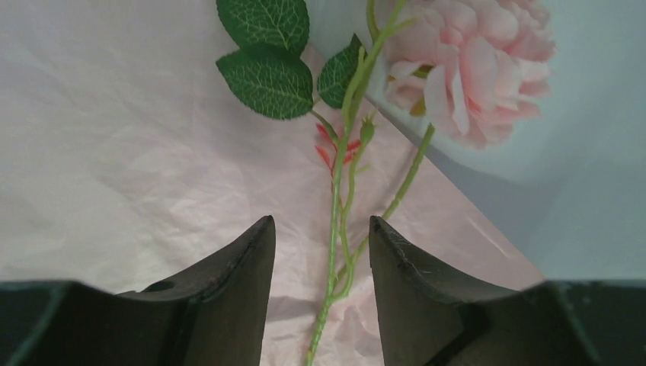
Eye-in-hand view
The rose sideways from the fingers: how far? No need to be exact.
=> It's 0.06 m right.
With respect to the gripper, is the paper @ x=146, y=168 located on the left or on the right?
=> Looks like left.
camera to the rose distance pls
No need to be exact.
=> Maybe 0.13 m.
If the hand keeps moving straight where it points, how far until the fingertips are level with the paper @ x=146, y=168? No need to be exact.
=> Close to 0.02 m.
